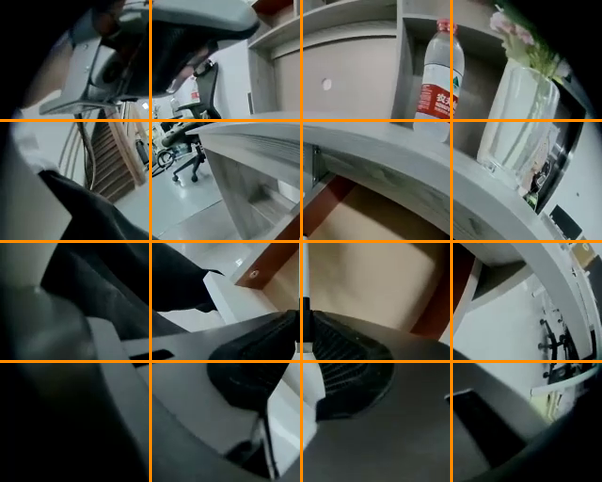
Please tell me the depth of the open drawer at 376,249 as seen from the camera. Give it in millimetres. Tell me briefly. The depth is 163 mm.
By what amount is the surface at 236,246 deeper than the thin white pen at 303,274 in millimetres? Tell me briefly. The surface at 236,246 is 798 mm farther back.
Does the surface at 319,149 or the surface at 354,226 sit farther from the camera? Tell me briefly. The surface at 354,226, I'd say.
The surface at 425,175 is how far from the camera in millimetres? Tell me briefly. Somewhere near 45 mm.
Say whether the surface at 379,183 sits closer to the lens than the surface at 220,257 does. yes
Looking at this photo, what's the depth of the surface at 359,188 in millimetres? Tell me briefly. About 194 mm from the camera.
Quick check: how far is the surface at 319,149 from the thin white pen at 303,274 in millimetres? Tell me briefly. Roughly 128 mm in a straight line.
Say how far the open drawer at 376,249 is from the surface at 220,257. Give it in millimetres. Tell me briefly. About 983 mm apart.
